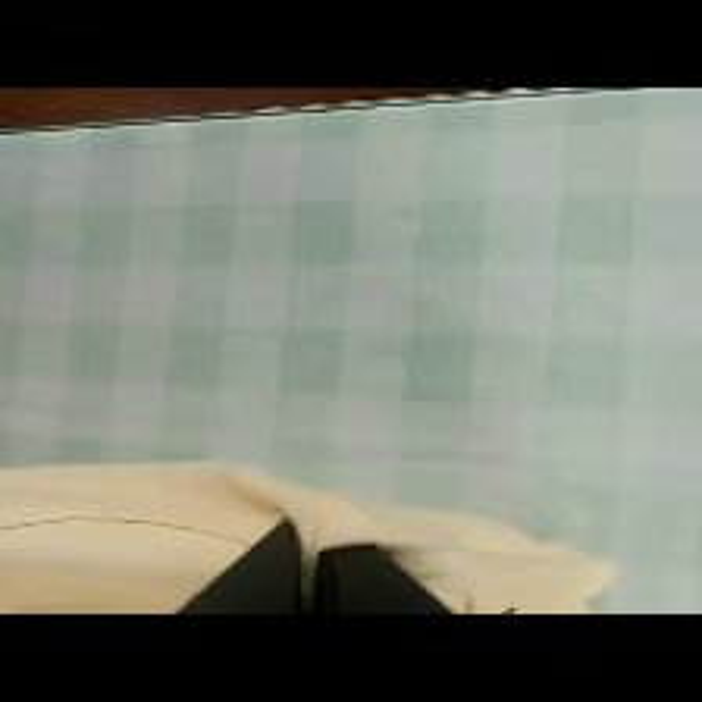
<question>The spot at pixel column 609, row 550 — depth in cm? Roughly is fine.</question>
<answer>~38 centimeters</answer>
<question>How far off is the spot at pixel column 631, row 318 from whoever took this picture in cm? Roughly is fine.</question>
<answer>~39 centimeters</answer>
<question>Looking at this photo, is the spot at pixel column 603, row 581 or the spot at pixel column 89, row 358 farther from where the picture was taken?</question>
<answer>the spot at pixel column 89, row 358</answer>
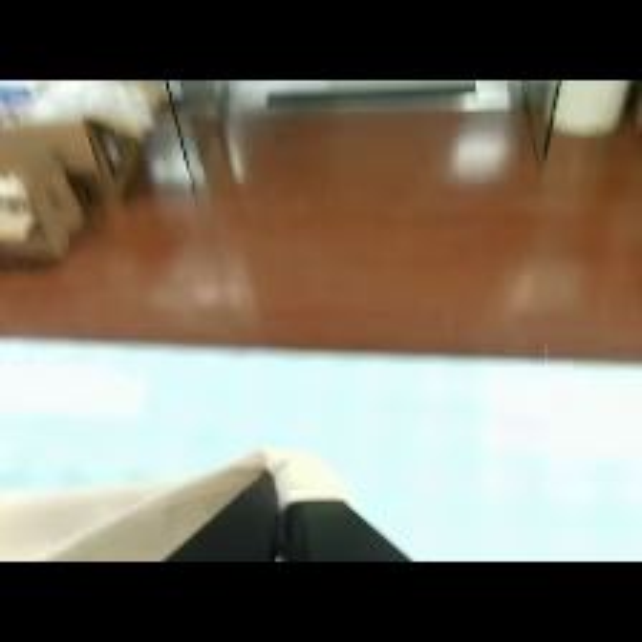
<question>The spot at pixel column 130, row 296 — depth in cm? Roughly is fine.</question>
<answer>~168 centimeters</answer>
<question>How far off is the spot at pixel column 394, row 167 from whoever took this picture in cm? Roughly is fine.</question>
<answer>~194 centimeters</answer>
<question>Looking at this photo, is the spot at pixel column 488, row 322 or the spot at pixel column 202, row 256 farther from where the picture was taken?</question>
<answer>the spot at pixel column 202, row 256</answer>
